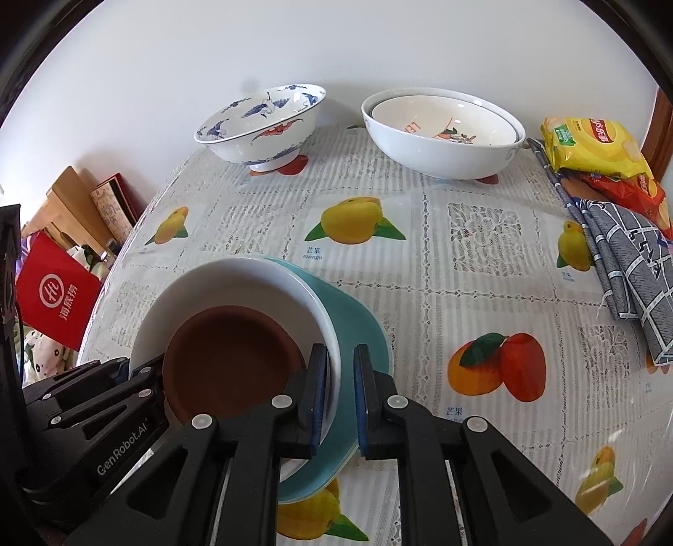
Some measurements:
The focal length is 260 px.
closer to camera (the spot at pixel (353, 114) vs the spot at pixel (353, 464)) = The spot at pixel (353, 464).
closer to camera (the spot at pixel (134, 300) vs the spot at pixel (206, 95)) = The spot at pixel (134, 300).
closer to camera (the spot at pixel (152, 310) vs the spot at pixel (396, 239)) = The spot at pixel (152, 310).
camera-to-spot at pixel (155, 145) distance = 0.405 m.
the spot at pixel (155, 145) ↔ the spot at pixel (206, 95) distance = 0.197 m.
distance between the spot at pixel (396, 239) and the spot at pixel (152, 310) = 0.196 m.
